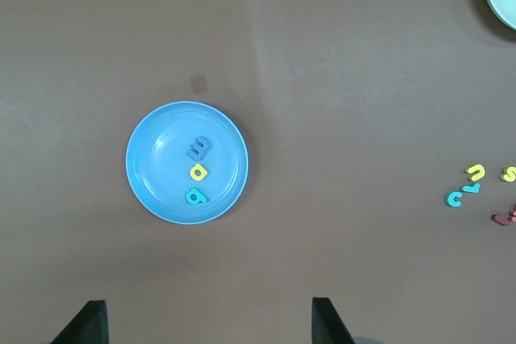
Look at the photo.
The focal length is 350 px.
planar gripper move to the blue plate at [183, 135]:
7.2 cm left, then 9.1 cm up
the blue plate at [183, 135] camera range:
57.1 cm
